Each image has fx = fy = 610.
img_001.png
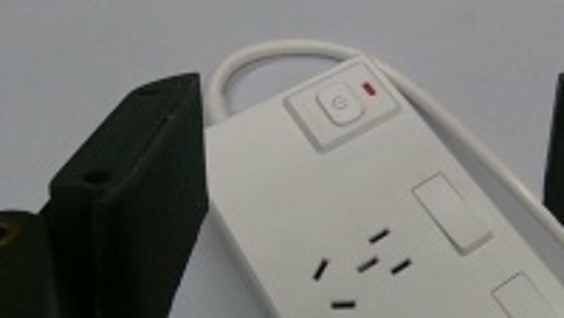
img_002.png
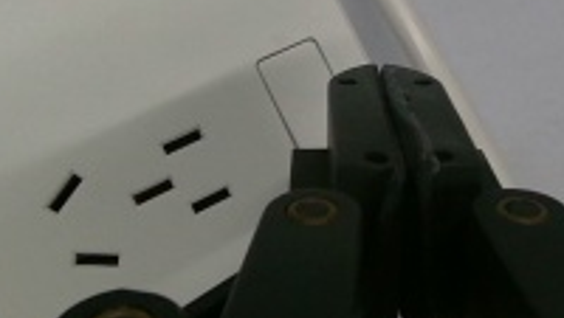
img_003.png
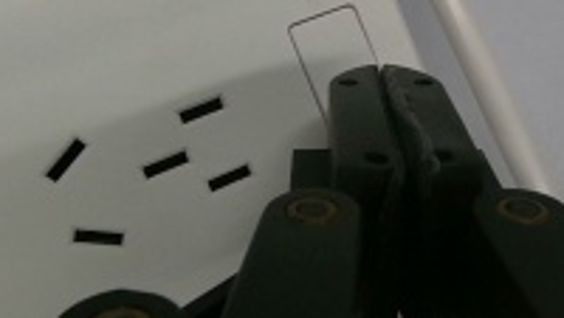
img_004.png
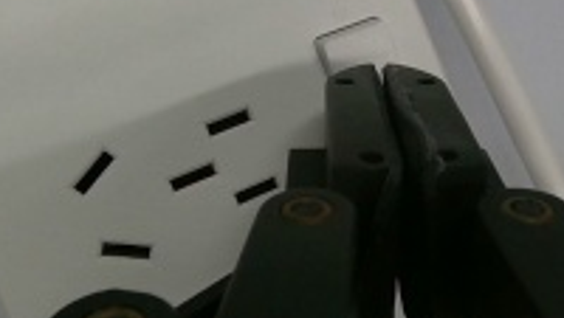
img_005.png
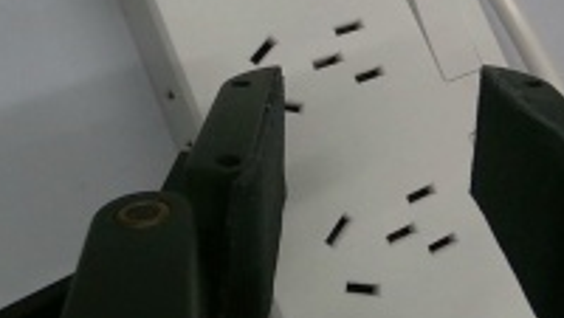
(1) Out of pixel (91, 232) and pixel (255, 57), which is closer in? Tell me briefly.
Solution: Pixel (91, 232) is closer.
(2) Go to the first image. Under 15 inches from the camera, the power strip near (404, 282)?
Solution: yep
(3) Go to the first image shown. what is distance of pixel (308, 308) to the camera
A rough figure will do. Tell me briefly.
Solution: Its depth is about 8 inches.
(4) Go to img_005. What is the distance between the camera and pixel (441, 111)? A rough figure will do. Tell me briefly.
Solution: Close to 6 inches.
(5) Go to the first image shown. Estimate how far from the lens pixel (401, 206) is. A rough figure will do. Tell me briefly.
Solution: About 8 inches.
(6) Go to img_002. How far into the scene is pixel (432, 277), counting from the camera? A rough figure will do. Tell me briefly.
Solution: The camera is 3 inches from pixel (432, 277).
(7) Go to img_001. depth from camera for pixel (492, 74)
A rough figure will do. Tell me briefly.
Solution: Somewhere near 11 inches.
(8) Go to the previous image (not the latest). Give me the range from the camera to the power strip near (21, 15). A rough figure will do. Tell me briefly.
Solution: 4 inches.
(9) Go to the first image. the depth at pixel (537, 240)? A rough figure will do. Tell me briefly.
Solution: About 9 inches from the camera.
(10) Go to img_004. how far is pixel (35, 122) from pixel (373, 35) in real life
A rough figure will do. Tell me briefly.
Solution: The distance is about 2 inches.
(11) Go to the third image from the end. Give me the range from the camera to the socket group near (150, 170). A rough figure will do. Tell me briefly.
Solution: About 4 inches from the camera.
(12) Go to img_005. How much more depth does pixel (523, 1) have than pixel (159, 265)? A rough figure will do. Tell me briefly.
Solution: Just about 5 inches.
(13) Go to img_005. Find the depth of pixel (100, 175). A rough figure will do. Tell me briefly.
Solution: 6 inches from the camera.
